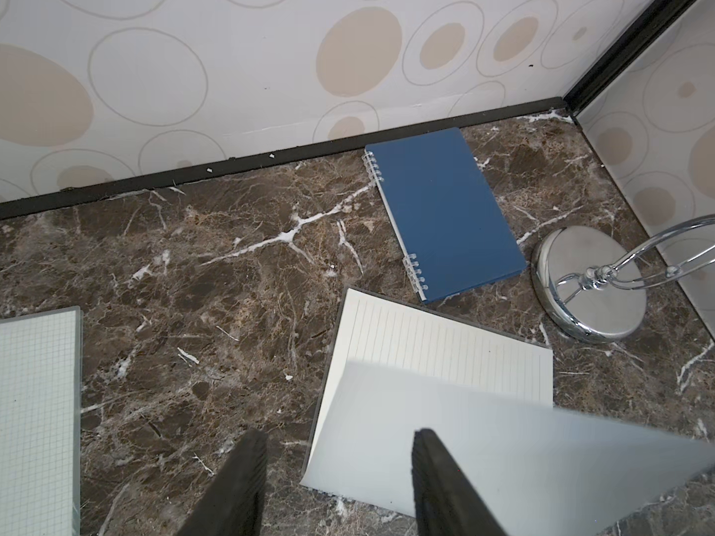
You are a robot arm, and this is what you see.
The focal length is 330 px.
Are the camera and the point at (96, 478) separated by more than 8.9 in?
Yes

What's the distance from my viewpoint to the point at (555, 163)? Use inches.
About 20.5 in

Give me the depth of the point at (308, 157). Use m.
About 0.444 m

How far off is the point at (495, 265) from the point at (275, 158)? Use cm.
About 31.3 cm

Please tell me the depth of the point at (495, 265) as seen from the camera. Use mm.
About 430 mm

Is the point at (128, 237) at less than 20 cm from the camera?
No

